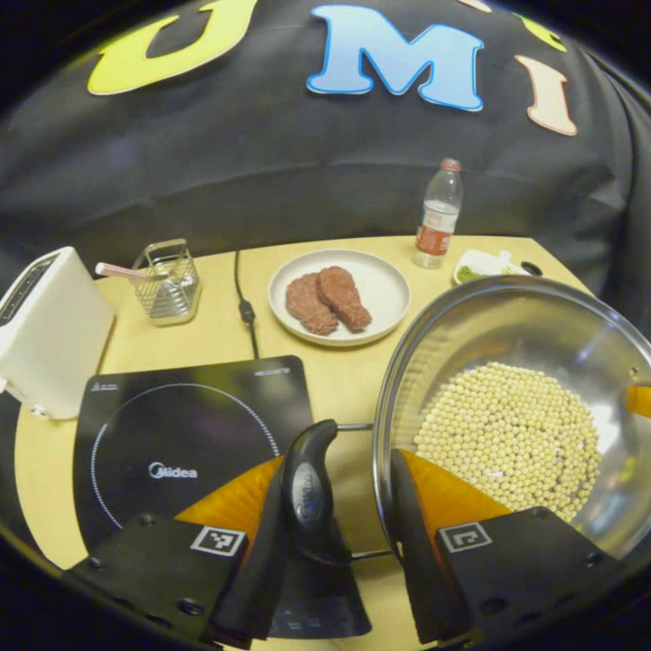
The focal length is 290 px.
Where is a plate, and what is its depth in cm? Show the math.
Location: (383, 287)
Endpoints: (268, 297), (410, 297)
Span in the image = 410 - 268 = 142 px
Real span ≈ 22.3 cm
Distance from the camera = focal length * real span / span in the image = 290 * 22.3 / 142 = 45.5 cm
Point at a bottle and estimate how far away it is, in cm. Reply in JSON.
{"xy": [443, 191], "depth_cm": 41.5}
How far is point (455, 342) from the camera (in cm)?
21.2
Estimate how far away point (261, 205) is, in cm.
49.8
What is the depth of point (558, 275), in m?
0.55
